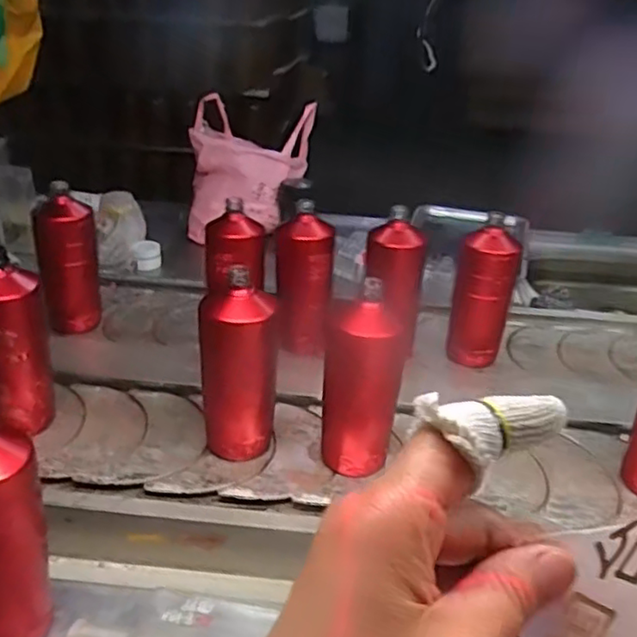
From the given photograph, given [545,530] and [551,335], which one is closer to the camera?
[545,530]

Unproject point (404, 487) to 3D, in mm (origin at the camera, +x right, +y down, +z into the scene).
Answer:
(26, 52, 200)

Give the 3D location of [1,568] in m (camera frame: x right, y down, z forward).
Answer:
(-0.227, 0.179, 0.461)

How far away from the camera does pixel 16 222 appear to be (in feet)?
3.972

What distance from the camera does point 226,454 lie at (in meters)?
0.701

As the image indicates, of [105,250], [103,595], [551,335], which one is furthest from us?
[105,250]

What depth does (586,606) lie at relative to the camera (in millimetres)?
221

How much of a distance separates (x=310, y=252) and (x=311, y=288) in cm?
5.0

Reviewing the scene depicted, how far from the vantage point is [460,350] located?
0.904 metres

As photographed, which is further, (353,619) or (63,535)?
(63,535)

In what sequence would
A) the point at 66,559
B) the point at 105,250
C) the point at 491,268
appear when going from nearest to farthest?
the point at 66,559 < the point at 491,268 < the point at 105,250

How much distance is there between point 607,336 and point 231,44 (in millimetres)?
1510

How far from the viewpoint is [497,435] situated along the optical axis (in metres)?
0.216

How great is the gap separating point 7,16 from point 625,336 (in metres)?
1.138

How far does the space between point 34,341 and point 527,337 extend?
2.296ft

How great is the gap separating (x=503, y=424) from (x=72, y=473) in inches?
22.13

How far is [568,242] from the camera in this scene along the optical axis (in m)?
1.466

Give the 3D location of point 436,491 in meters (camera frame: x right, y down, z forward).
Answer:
(0.037, 0.054, 0.200)

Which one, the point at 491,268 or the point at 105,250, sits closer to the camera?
the point at 491,268

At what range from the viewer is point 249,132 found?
7.034 feet

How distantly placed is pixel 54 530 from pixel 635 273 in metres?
1.234

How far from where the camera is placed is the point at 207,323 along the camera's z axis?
0.653 m

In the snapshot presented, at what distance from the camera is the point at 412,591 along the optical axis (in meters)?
0.188
